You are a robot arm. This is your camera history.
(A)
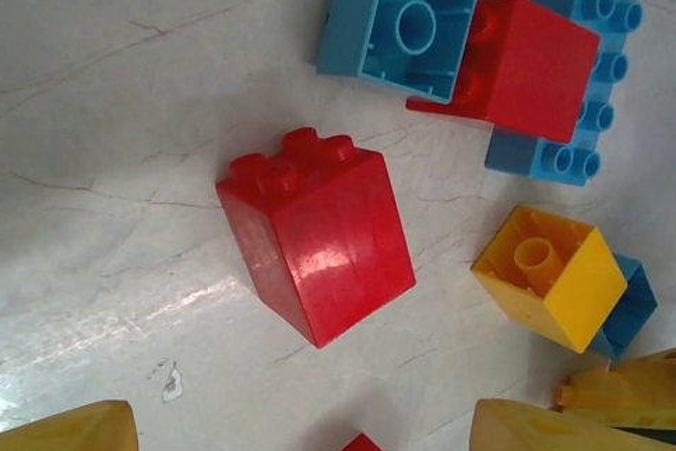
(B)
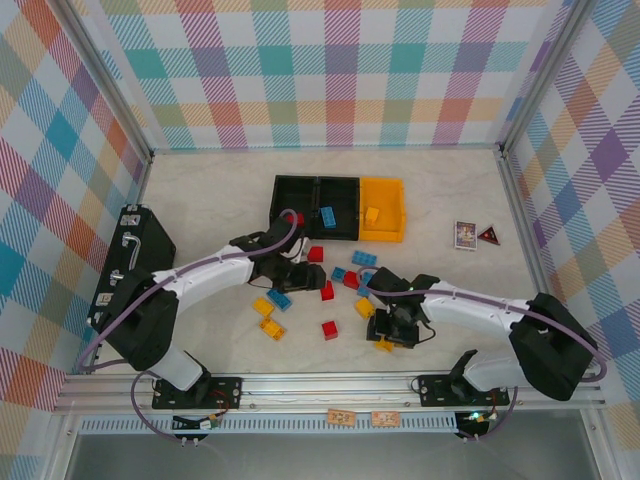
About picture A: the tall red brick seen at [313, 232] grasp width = 0.043 m
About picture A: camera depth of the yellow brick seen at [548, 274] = 0.181 m
